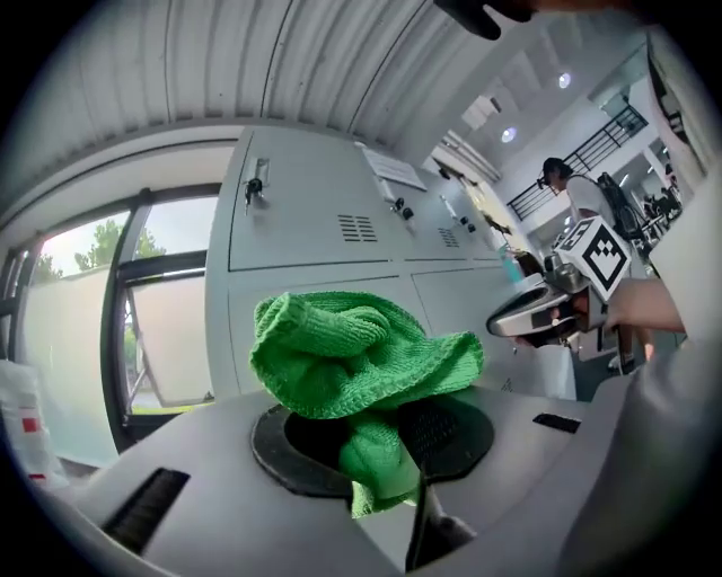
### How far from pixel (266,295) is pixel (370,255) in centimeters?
~17.9 centimetres

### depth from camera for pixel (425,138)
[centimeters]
~118.6 centimetres

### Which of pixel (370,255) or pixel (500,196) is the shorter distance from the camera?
pixel (370,255)

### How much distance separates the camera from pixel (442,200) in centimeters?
~55.8 centimetres

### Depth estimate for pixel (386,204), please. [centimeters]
~38.2 centimetres

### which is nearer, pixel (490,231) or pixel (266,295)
pixel (266,295)

